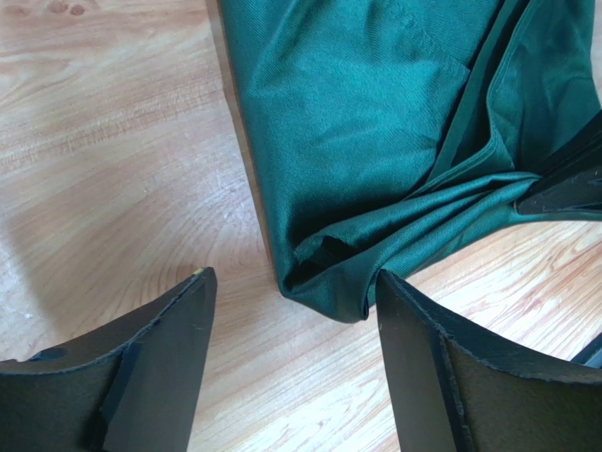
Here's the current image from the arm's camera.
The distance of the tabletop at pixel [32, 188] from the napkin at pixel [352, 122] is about 13 centimeters.
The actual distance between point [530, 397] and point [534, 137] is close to 23 centimeters.
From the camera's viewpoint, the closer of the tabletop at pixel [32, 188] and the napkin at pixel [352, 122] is the tabletop.
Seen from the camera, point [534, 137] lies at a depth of 24 centimeters.
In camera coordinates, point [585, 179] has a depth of 19 centimeters.
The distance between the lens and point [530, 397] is 5 centimeters.
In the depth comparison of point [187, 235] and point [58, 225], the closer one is point [58, 225].
